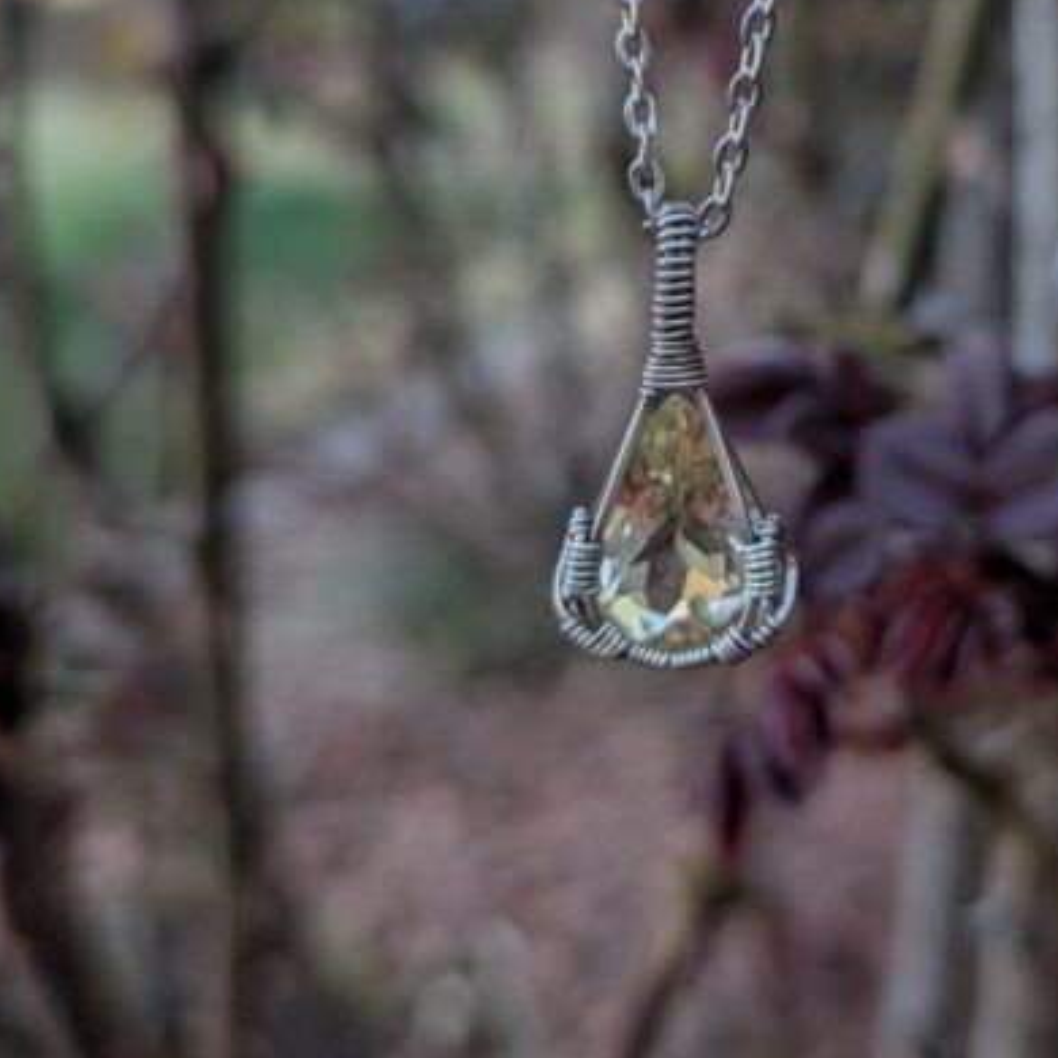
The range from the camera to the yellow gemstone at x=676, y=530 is 225 millimetres.
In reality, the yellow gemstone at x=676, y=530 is 11 millimetres wide.
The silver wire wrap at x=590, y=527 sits 226 millimetres from the camera.
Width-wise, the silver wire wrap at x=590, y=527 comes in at 15 millimetres.
